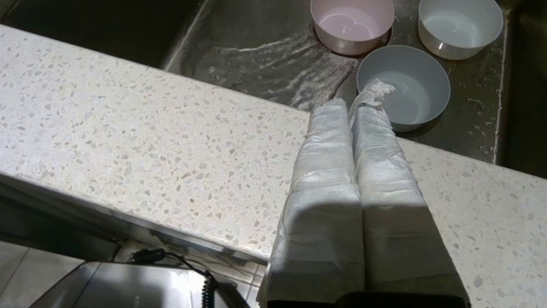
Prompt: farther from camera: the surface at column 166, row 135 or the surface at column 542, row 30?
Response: The surface at column 542, row 30 is further.

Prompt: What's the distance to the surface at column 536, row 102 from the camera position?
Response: It's about 415 millimeters away.

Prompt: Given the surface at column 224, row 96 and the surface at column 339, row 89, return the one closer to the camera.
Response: The closer one is the surface at column 224, row 96.

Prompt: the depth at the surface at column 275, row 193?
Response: 230 millimeters, roughly.

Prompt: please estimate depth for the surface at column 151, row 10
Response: Roughly 495 millimeters.

